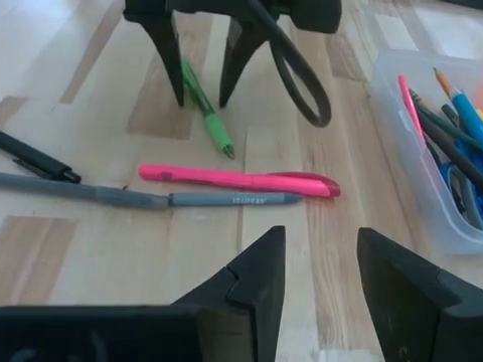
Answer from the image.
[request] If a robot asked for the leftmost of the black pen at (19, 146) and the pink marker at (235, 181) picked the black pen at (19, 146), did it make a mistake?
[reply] No
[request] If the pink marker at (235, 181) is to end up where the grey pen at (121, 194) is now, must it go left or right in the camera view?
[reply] Left
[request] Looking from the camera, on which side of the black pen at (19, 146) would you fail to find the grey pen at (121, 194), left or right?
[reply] Left
